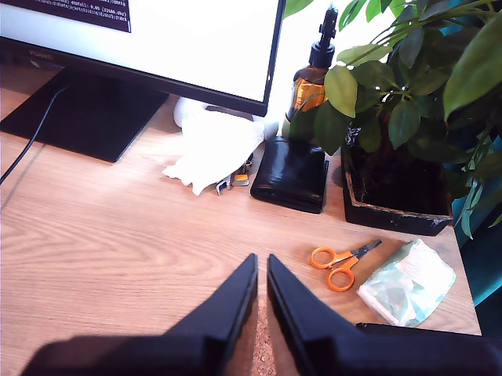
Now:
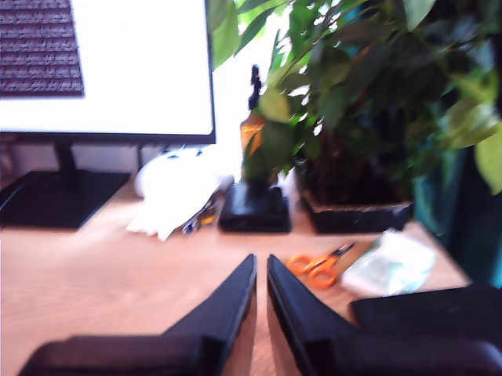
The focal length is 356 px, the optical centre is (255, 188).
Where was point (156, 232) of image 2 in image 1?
[191, 183]
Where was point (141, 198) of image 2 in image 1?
[180, 129]
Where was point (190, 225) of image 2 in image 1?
[225, 183]
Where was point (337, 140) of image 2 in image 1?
hidden
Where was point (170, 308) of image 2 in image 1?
[196, 279]
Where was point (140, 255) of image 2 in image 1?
[173, 208]
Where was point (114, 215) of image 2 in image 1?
[151, 148]
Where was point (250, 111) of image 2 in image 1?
[312, 62]
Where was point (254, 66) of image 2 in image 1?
[331, 11]
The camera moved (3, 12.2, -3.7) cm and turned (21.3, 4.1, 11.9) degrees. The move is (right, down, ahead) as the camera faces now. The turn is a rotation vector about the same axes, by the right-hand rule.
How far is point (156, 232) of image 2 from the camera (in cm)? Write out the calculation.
Match in image 1: (191, 183)
Lens distortion: small
With the camera's turn undone = (191, 183) rotated by (-21.3, -4.1, -11.9) degrees = (173, 339)
Parallax in y = 339 - 232 = 107 px
Pixels from centre = 339 - 188 = 151 px
Depth = (focal length * move down - pixels from centre * move ahead) / parallax = (356 * 12.2 - 151 * (-3.7)) / 107 = (4343.2 - (-558.7)) / 107 = 4901.9 / 107 = 45.8 cm
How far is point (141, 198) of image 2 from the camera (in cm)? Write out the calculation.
Match in image 1: (180, 129)
Lens distortion: small
With the camera's turn undone = (180, 129) rotated by (-21.3, -4.1, -11.9) degrees = (154, 283)
Parallax in y = 283 - 198 = 85 px
Pixels from centre = 283 - 188 = 95 px
Depth = (focal length * move down - pixels from centre * move ahead) / parallax = (356 * 12.2 - 95 * (-3.7)) / 85 = (4343.2 - (-351.5)) / 85 = 4694.7 / 85 = 55.2 cm
